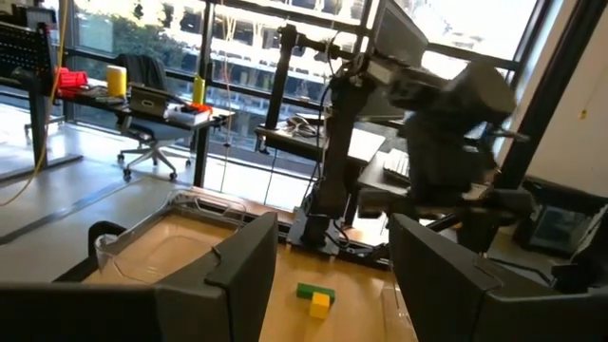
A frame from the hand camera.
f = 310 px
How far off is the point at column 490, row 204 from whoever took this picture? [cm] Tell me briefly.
35.7 centimeters, roughly.
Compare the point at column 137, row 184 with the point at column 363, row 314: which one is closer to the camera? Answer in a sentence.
The point at column 363, row 314 is closer.
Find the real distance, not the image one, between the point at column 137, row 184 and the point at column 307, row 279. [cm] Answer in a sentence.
It comes to 264.6 centimeters.
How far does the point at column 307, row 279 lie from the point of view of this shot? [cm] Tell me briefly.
Somewhere near 65.4 centimeters.
